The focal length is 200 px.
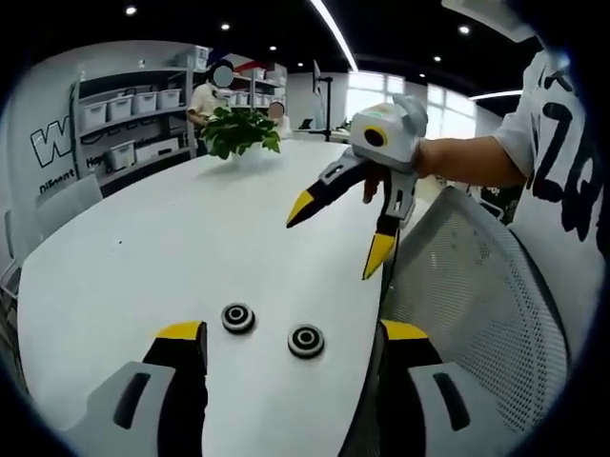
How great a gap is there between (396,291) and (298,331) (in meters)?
0.18

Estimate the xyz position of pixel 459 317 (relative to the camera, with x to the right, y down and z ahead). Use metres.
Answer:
(0.180, 0.096, 0.158)

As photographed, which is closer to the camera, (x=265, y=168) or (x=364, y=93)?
(x=265, y=168)

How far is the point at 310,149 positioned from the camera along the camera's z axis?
132.8 cm

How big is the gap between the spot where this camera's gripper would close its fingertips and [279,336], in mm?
140

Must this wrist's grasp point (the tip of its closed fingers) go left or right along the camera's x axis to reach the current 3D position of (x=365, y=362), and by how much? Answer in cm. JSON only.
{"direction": "right", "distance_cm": 7.6}

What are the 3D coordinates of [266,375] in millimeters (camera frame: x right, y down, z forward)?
(-38, 162, 184)

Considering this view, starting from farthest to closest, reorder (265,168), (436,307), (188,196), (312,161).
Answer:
(312,161)
(265,168)
(188,196)
(436,307)

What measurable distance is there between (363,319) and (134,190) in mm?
1023

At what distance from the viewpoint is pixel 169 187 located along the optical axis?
704 millimetres

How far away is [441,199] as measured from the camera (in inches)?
10.71

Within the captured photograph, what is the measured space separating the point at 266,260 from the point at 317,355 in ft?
0.64

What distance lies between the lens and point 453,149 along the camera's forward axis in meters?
0.21

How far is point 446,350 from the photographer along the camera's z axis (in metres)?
0.15

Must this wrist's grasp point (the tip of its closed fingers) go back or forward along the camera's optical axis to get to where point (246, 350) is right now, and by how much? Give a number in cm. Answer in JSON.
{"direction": "forward", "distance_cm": 9.3}

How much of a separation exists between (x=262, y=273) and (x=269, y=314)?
0.273ft

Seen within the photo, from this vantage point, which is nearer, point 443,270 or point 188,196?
point 443,270

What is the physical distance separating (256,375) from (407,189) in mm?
271

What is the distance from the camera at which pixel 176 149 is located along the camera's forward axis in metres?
2.12

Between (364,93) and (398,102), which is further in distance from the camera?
(364,93)

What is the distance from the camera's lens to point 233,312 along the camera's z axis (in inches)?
9.27

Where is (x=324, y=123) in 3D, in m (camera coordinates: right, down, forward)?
(0.269, -1.212, 2.005)

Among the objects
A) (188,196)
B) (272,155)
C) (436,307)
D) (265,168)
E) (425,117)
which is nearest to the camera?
(425,117)

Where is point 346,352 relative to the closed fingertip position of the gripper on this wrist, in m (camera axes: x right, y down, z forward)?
(0.053, 0.090, 0.096)

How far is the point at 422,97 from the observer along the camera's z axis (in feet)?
11.68

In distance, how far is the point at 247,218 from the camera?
483 millimetres

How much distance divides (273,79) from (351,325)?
461.9 cm
